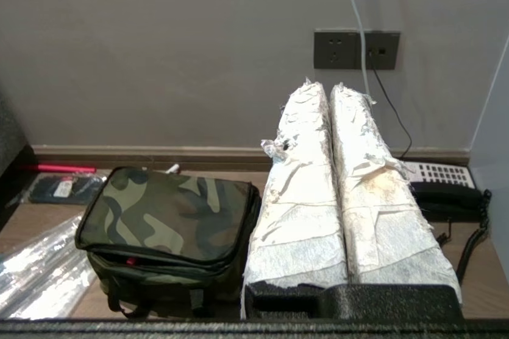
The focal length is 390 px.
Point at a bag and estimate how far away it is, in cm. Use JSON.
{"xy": [170, 213], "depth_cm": 75.6}
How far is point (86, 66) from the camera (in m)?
0.884
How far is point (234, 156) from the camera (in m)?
1.044
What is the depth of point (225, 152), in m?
1.039
